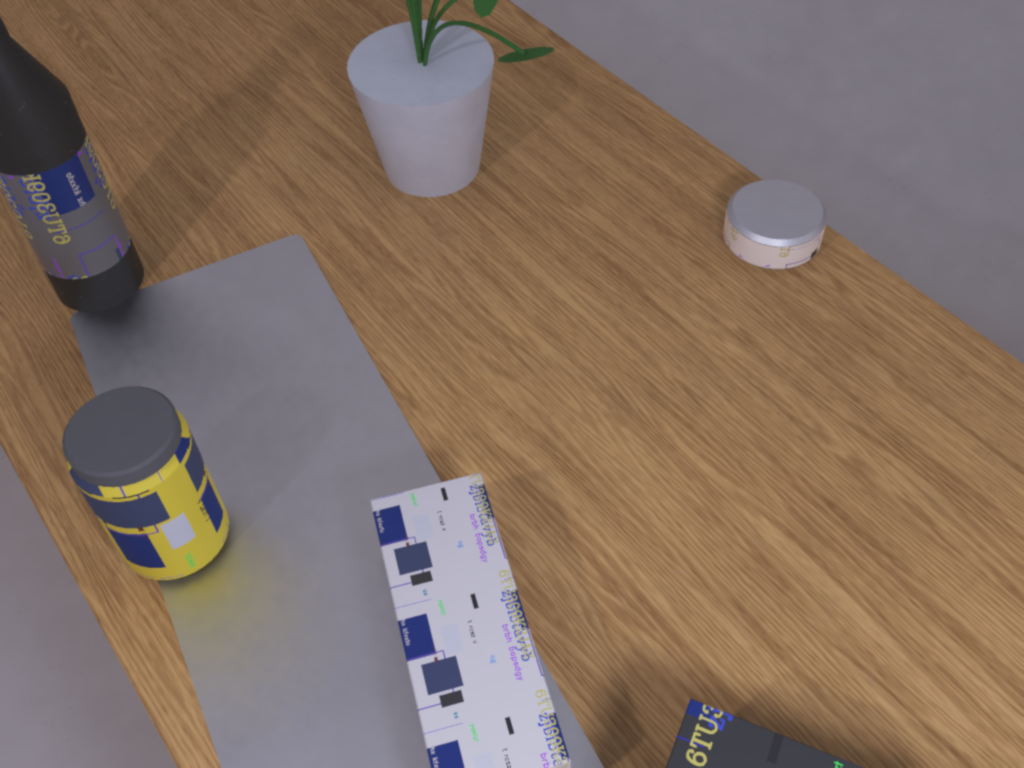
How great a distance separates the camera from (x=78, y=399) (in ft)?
2.813

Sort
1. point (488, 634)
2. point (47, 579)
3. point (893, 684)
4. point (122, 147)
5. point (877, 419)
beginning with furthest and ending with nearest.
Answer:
point (47, 579) → point (122, 147) → point (877, 419) → point (893, 684) → point (488, 634)

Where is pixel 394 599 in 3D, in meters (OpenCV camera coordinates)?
(-0.072, 0.133, 0.656)

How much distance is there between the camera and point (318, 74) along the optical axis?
1.126 meters

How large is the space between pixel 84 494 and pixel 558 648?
0.321 meters

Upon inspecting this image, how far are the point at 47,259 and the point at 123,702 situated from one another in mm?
785

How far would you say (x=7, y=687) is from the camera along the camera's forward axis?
145.2 cm

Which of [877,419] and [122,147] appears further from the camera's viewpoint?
[122,147]

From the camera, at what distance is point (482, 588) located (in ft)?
2.162

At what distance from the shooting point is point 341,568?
750 mm

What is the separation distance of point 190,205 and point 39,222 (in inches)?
7.23

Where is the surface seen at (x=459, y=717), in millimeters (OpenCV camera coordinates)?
(-30, 190, 608)

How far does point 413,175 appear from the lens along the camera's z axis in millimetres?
973

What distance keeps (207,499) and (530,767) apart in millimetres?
287

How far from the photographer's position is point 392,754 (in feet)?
2.183

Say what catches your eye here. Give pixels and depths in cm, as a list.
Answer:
- can (774, 224): 90.7 cm

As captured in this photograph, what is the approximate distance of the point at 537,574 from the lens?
2.440 ft

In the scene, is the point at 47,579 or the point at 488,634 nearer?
the point at 488,634
